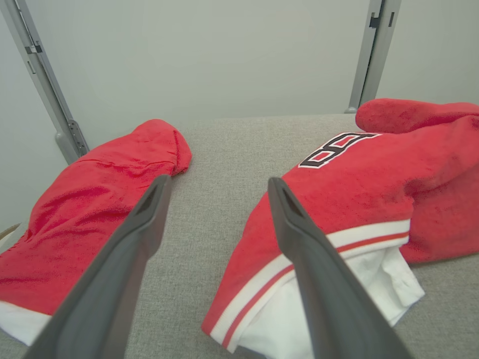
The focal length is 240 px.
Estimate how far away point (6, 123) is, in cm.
59.7
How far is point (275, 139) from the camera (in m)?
0.36
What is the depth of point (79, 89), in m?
0.82
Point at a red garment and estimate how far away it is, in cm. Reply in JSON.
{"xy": [29, 277], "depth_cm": 19.5}
